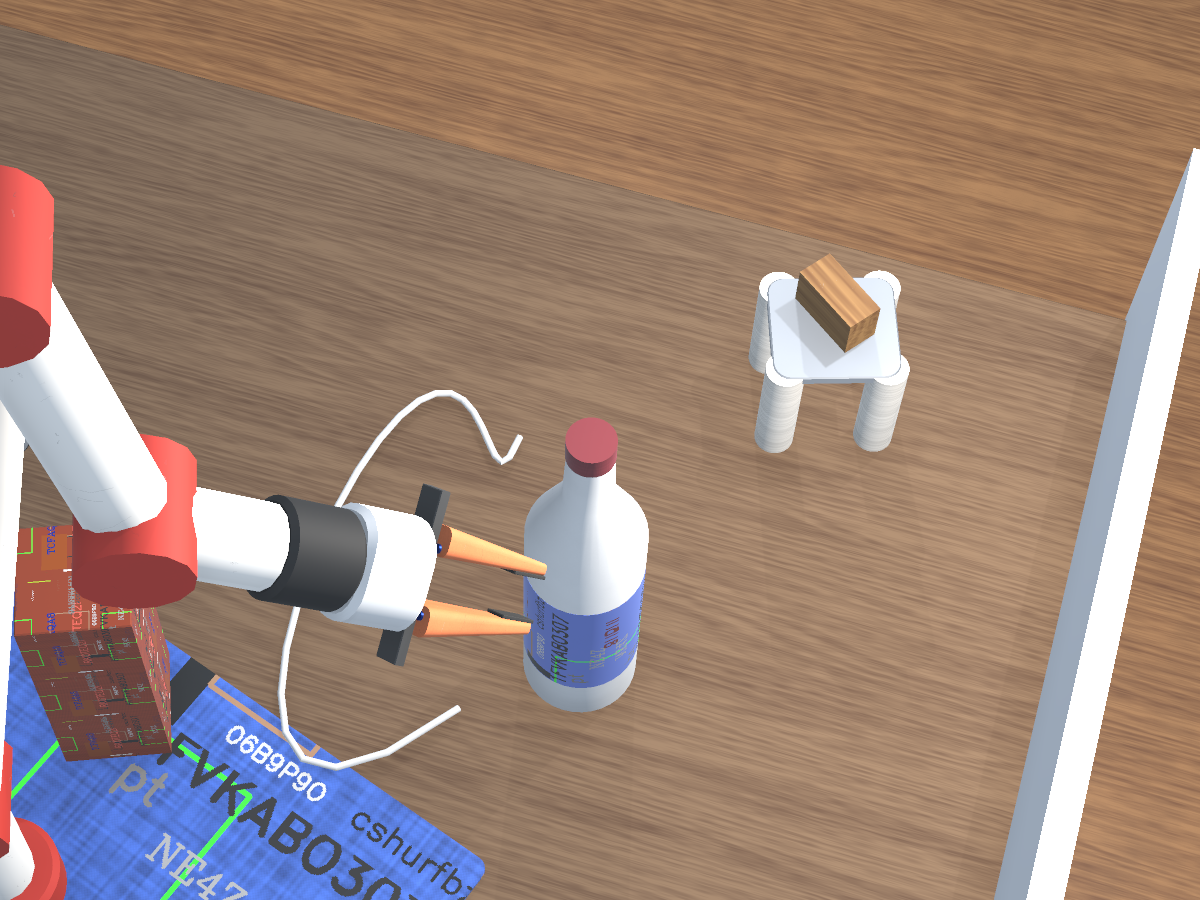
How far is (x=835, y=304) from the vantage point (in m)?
1.662

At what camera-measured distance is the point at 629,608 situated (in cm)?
153.7

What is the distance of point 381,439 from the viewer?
5.701 feet

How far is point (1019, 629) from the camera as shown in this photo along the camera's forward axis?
5.535ft

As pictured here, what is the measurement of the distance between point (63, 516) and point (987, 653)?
0.642 m

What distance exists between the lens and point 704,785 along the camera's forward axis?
1.624m

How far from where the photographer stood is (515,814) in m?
1.611

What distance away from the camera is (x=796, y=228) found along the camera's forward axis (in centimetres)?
284.1

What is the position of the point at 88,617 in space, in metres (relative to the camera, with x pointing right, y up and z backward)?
(-0.301, -0.099, -1.453)

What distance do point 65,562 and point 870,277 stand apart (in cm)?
59.2

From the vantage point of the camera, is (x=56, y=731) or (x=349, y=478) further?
(x=349, y=478)

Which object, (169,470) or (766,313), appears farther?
(766,313)

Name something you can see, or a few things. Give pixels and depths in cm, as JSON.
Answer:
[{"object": "box", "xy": [89, 657], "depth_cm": 148.3}]

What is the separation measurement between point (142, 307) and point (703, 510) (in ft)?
1.428

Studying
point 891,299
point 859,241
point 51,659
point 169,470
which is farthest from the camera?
point 859,241

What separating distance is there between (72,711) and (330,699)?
7.10 inches

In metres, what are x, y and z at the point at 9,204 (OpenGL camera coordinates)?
(-0.228, 0.095, -0.955)

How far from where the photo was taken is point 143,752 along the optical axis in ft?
5.301
